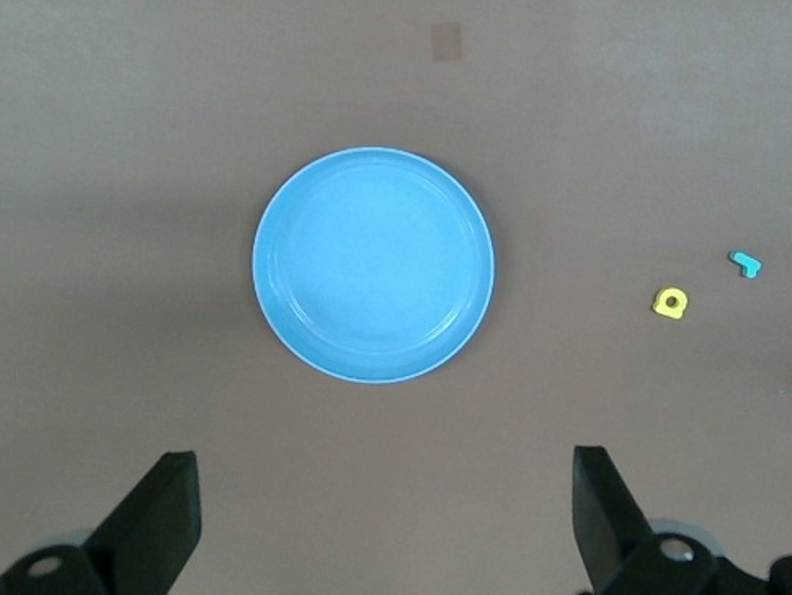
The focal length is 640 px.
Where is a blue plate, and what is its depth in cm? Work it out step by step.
Pixel: (371, 262)
Edges: (252, 264), (493, 264)
Apparent span = 493 - 252 = 241 px
True span: about 19.9 cm
Distance from the camera = focal length * true span / apparent span = 640 * 19.9 / 241 = 52.8 cm
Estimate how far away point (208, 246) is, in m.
0.543
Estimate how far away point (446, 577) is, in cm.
59.3
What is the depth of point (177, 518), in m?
0.136
